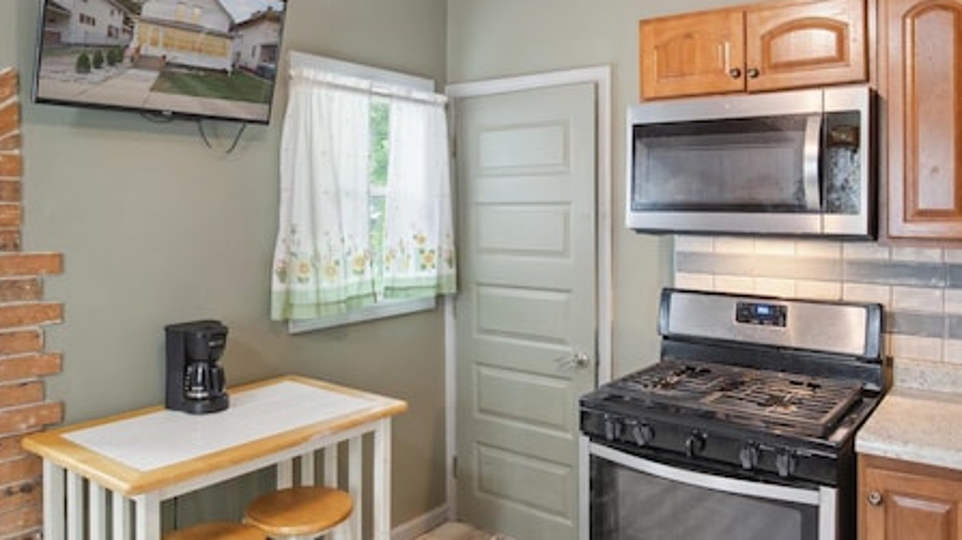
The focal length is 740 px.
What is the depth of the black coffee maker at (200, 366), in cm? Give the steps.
Opposite edges: (197, 320), (197, 414)
True size ≈ 29.1 cm
Size in the image = 414 − 320 = 94 px
Depth = focal length × true size / size in the image = 740 × 29.1 / 94 = 229.1 cm
